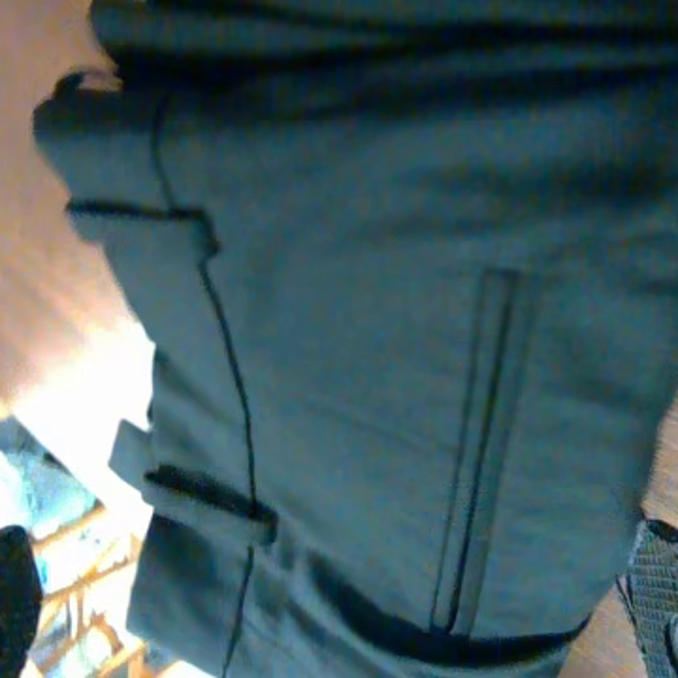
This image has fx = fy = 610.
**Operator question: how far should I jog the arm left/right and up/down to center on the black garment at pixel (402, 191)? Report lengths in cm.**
1.4 centimeters to the right and 4.3 centimeters up in the end effector's frame.

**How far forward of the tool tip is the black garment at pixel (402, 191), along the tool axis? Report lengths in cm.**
Looks like 6.1 centimeters.

